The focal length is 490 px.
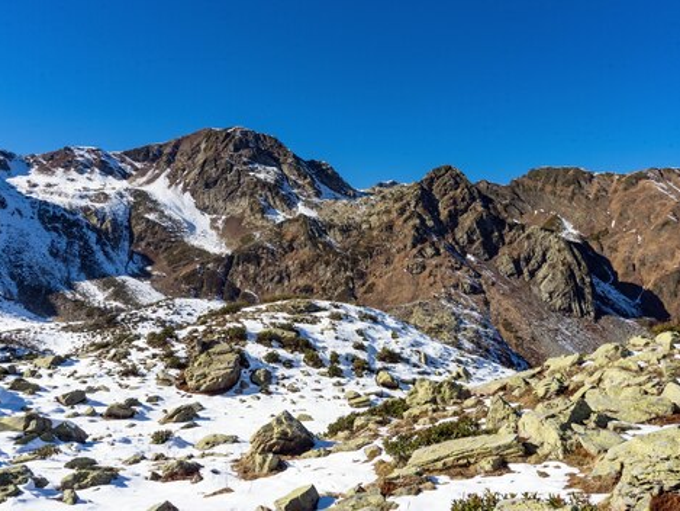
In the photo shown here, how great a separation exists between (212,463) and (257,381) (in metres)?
12.9

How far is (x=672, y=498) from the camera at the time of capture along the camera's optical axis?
27.5 ft

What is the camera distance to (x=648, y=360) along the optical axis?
19581 mm

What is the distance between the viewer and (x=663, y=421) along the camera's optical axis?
13.6m

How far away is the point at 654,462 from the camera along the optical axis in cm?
894

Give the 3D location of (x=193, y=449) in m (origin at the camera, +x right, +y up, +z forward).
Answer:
(-5.89, -7.89, 20.25)

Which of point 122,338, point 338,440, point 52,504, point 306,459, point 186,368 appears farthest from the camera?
point 122,338

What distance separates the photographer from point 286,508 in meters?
11.7

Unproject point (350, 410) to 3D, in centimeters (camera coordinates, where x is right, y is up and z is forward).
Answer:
(61, -856, 2683)

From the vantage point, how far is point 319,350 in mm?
35282

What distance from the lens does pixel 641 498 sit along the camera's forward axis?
847 centimetres

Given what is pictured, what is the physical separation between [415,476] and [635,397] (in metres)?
8.22

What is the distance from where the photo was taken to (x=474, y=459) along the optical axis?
1274cm

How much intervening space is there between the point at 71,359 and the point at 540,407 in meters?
29.5

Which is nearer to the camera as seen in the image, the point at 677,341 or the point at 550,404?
the point at 550,404

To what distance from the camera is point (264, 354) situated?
109 ft

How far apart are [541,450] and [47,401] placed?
23.6 m

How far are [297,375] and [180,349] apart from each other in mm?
8545

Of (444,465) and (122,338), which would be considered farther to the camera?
(122,338)

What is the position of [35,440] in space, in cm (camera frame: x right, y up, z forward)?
(-1128, -691, 1906)

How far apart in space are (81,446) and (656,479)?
19372 millimetres

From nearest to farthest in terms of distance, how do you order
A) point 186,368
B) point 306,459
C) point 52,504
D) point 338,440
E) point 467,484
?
point 467,484
point 52,504
point 306,459
point 338,440
point 186,368

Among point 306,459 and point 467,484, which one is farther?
point 306,459
